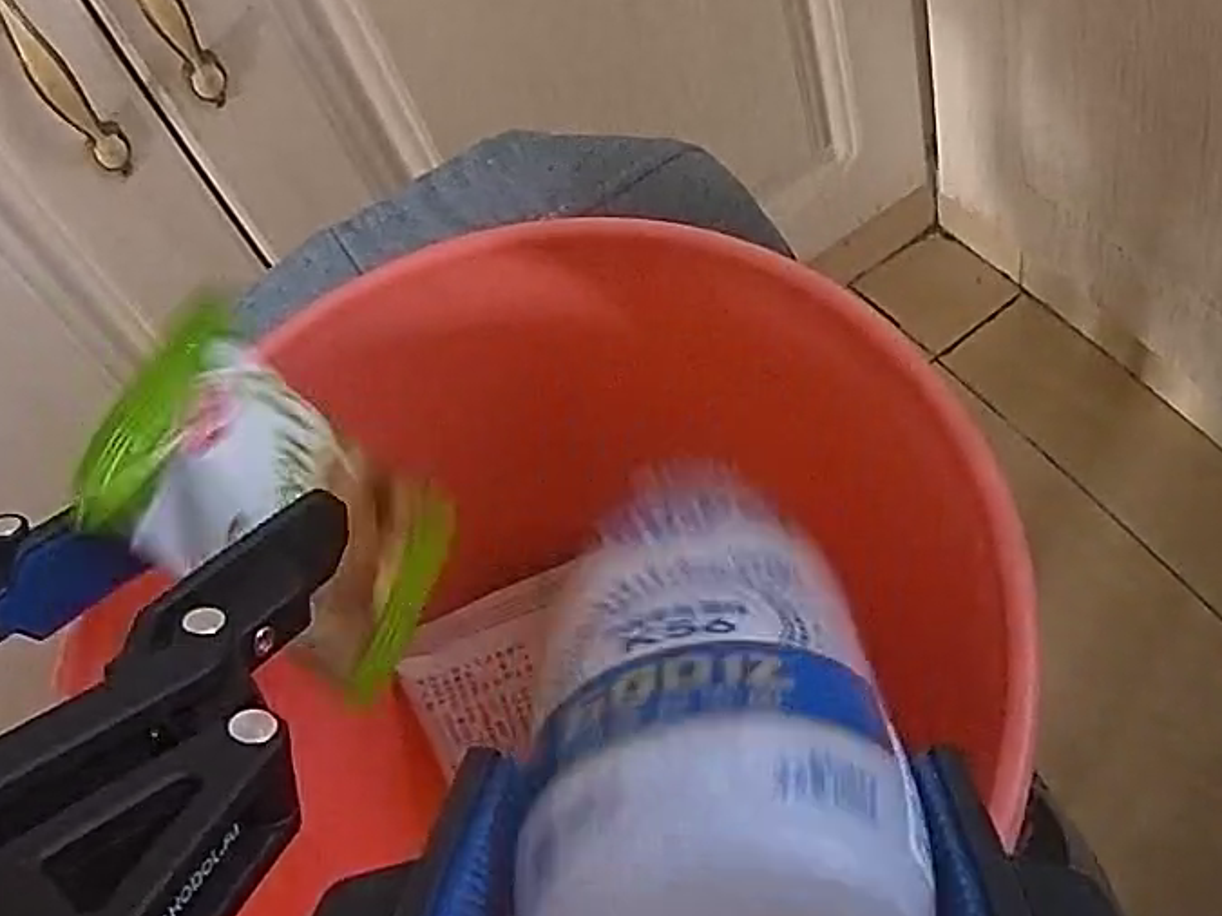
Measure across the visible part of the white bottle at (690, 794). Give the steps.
Actual span: about 3.7 cm
Opposite edges: (528, 808), (909, 777)
Apparent span = sqrt((909 - 528)^2 + (808 - 777)^2) = 382 px
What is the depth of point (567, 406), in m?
0.298
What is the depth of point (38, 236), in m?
0.412
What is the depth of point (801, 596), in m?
0.116
